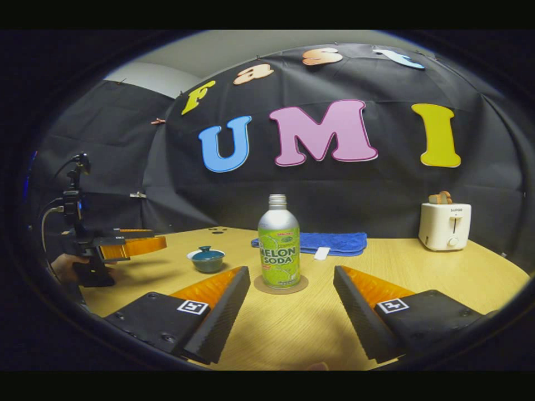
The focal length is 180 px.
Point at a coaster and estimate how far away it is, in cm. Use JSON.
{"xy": [282, 291], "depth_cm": 27.0}
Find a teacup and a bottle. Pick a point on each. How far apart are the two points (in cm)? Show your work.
Teacup: at (207, 259), depth ≈ 32.4 cm
Bottle: at (278, 245), depth ≈ 25.4 cm
Difference across the image ≈ 16.6 cm
Depth difference = 32.4 - 25.4 = 7.0 cm
Straight-line distance = √(difference across the image² + depth difference²) = √(16.6² + 7.0²) = 18.0 cm
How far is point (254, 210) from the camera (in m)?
0.725
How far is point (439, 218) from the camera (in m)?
0.343
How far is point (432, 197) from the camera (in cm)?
44.3
